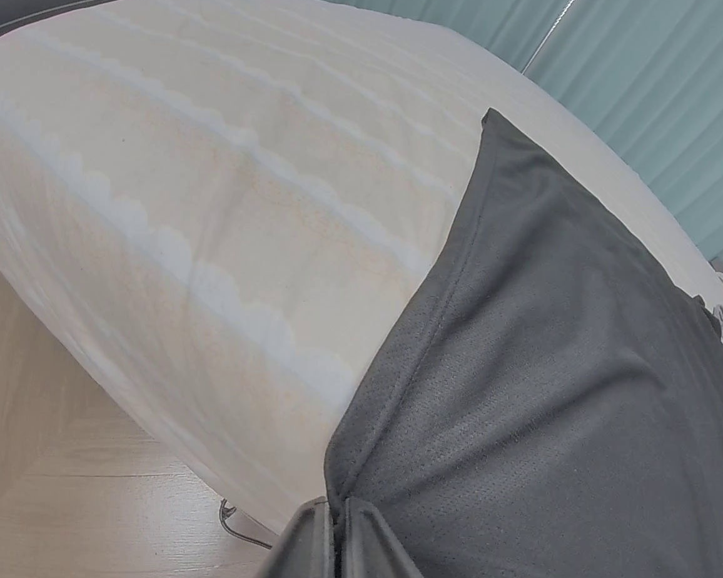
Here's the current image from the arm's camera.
The image puts pixel column 259, row 374 at a depth of twelve centimetres.
The image puts pixel column 244, row 141 at a depth of seventeen centimetres.
The image puts pixel column 149, row 360 at a depth of fourteen centimetres.
